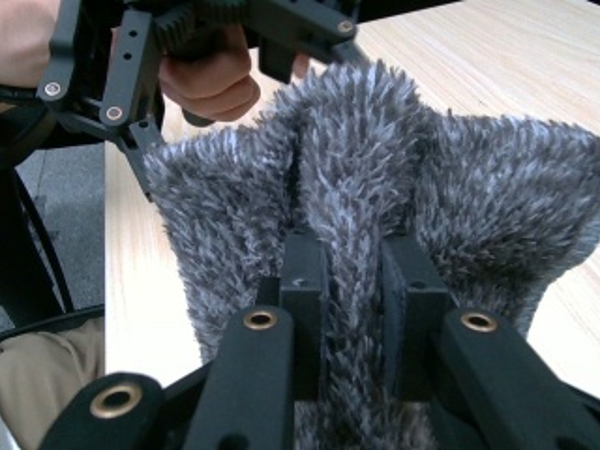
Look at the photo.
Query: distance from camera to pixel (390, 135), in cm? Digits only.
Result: 8.3
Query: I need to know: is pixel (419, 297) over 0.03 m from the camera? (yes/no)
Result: yes
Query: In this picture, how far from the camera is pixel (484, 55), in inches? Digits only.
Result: 17.2
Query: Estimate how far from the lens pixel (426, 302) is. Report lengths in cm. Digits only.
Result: 7.1
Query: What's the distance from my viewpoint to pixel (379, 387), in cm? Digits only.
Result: 8.5
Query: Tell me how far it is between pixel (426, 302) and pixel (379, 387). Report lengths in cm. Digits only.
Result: 2.5
